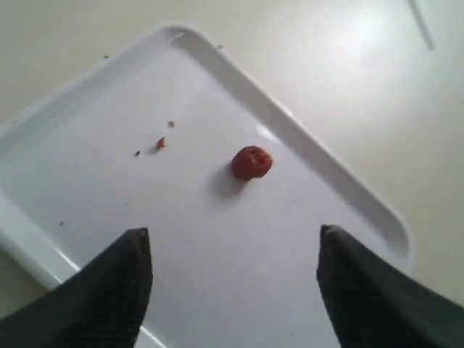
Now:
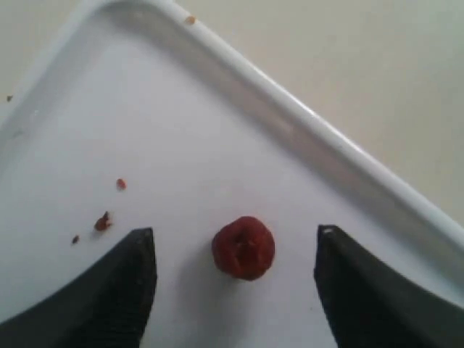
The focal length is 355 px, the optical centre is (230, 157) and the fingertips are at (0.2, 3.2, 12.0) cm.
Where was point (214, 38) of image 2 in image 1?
[233, 60]
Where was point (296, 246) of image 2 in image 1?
[280, 180]
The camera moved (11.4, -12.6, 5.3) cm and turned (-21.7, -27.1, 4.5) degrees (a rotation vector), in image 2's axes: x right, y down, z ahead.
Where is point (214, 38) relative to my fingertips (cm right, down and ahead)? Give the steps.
Same point in image 1: (233, 60)
Lens distortion: small
Corrected for the turn = (233, 60) rotated by (21.7, 27.1, -4.5) degrees = (422, -150)
Shift in x = 422 − 214 = 208 px
Pixels from centre = 422 − 230 = 192 px
Depth = (focal length × move right − pixels from centre × move ahead) / shift = (355 × 11.4 − 192 × 5.3) / 208 = (4047 − 1017.6) / 208 = 3029.4 / 208 = 14.6 cm
Right of the camera = (x − centre x) × depth / focal length = (214 − 230) × 14.6 / 355 = -0.7 cm
Down from the camera = (y − centre y) × depth / focal length = (38 − 157) × 14.6 / 355 = -4.9 cm
From the fingertips = (right, down, depth) − fingertips = (-0.7, -4.9, 14.6) − (0.2, 3.2, 12.0) = (-0.9, -8.1, 2.6) cm
Would closing now pinch that exact spot? no
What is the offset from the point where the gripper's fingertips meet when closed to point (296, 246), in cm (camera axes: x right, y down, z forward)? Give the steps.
Same point in image 1: (280, 180)
Lens distortion: small
Corrected for the turn = (280, 180) rotated by (21.7, 27.1, -4.5) degrees = (487, 15)
Shift in y = 15 − 246 = -231 px
Pixels from centre = 15 − 157 = -142 px
Depth = (focal length × move down − pixels from centre × move ahead) / shift = (355 × (-12.6) − (-142) × 5.3) / (-231) = (-4473 − (-752.6)) / (-231) = -3720.4 / (-231) = 16.1 cm
Right of the camera = (x − centre x) × depth / focal length = (296 − 230) × 16.1 / 355 = 3.0 cm
Down from the camera = (y − centre y) × depth / focal length = (246 − 157) × 16.1 / 355 = 4.0 cm
From the fingertips = (right, down, depth) − fingertips = (3.0, 4.0, 16.1) − (0.2, 3.2, 12.0) = (2.8, 0.8, 4.1) cm
Would closing now pinch that exact spot? no
